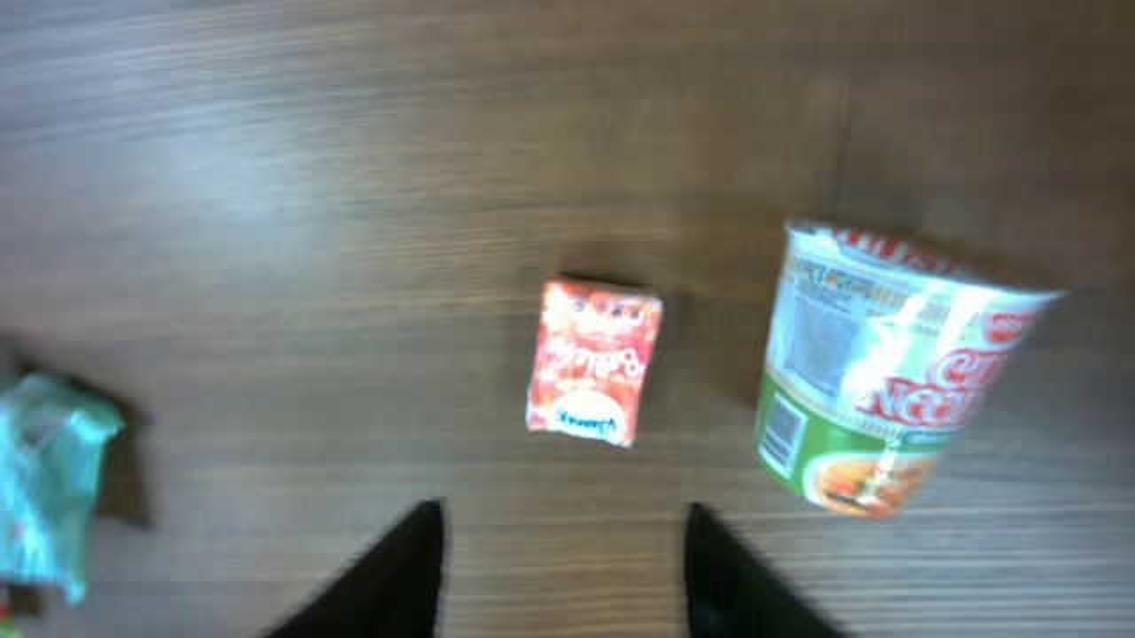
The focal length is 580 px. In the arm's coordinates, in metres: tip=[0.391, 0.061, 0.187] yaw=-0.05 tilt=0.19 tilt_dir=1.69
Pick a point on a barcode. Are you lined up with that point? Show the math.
Barcode: at (782, 440)
Going straight down, the gripper lands at: (576, 306)
Error right in the picture ≈ 0.089 m
Error up in the picture ≈ -0.052 m
Picture right, in the arm's axes = (cos(yaw), sin(yaw)) = (cos(-0.05), sin(-0.05)) = (0.999, -0.050)
Picture up, in the arm's axes = (-sin(yaw), cos(yaw)) = (0.050, 0.999)
Move = error right × picture right + error up × picture up = 0.089 × (0.999, -0.050) + (-0.052) × (0.050, 0.999) = (0.086, -0.056) m
Goal = tip + move = (0.391, 0.061) + (0.086, -0.056) = (0.477, 0.005) m
Distance to move = √(0.086² + (-0.056)²) = 0.103 m
Lined up (within 0.02 m)? 0.103 ≥ 0.02, so no
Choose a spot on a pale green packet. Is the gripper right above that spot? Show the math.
Pale green packet: at (61, 422)
Going straight down, the gripper lands at: (576, 306)
Error right in the picture ≈ -0.267 m
Error up in the picture ≈ -0.067 m
Picture right, in the arm's axes = (cos(yaw), sin(yaw)) = (cos(-0.05), sin(-0.05)) = (0.999, -0.050)
Picture up, in the arm's axes = (-sin(yaw), cos(yaw)) = (0.050, 0.999)
Move = error right × picture right + error up × picture up = -0.267 × (0.999, -0.050) + (-0.067) × (0.050, 0.999) = (-0.270, -0.054) m
Goal = tip + move = (0.391, 0.061) + (-0.270, -0.054) = (0.121, 0.007) m
Distance to move = √((-0.270)² + (-0.054)²) = 0.275 m
Lined up (within 0.02 m)? 0.275 ≥ 0.02, so no
